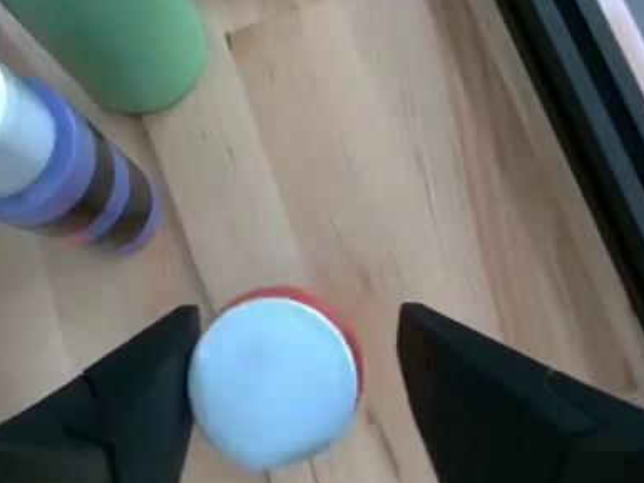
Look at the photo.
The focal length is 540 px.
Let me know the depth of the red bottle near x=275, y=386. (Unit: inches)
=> The red bottle near x=275, y=386 sits about 3.4 inches away.
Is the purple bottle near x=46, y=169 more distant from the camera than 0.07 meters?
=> Yes
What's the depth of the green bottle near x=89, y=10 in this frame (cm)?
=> The camera is 12.8 centimeters from the green bottle near x=89, y=10.
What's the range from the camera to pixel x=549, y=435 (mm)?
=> That's 66 millimeters.
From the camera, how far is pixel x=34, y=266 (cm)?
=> Its depth is about 18.4 centimeters.
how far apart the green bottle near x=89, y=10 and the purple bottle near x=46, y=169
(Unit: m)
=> Just about 0.046 meters.
